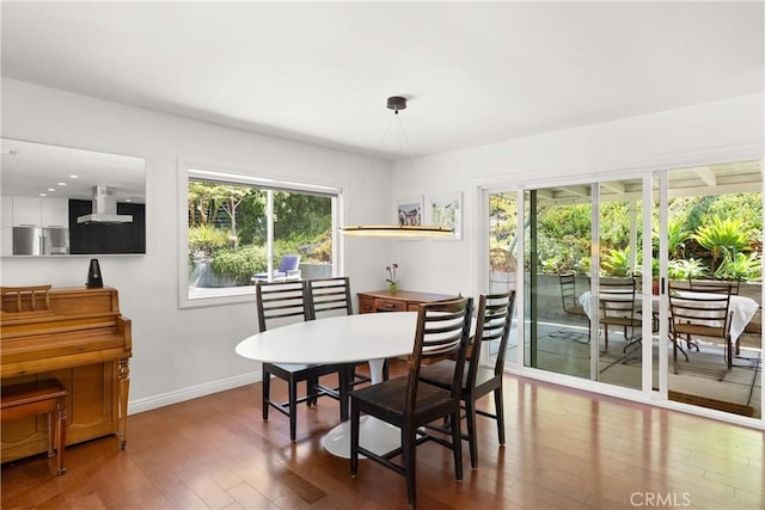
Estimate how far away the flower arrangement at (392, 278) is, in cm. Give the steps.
Edges: (393, 263), (392, 292)
Actual size ≈ 36.8 cm
Size in pixels = sqrt((393 - 392)^2 + (292 - 263)^2) = 29 px
Focal length ≈ 430 px
Distance from the camera = focal length * actual size / size in pixels = 430 * 36.8 / 29 = 545.7 cm
